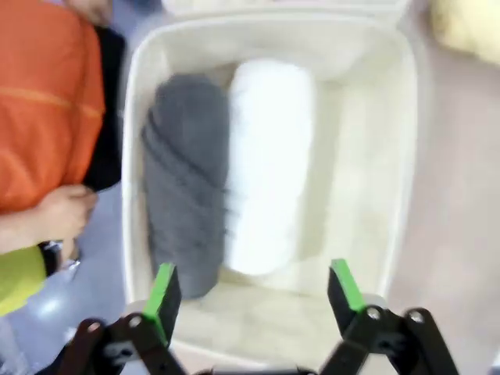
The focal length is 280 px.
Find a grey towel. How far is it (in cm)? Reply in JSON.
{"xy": [186, 129], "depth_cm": 21.9}
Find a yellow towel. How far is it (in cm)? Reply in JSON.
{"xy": [466, 25], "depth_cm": 19.2}
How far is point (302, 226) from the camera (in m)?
0.33
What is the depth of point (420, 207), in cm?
29.2
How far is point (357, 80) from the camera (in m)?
0.27
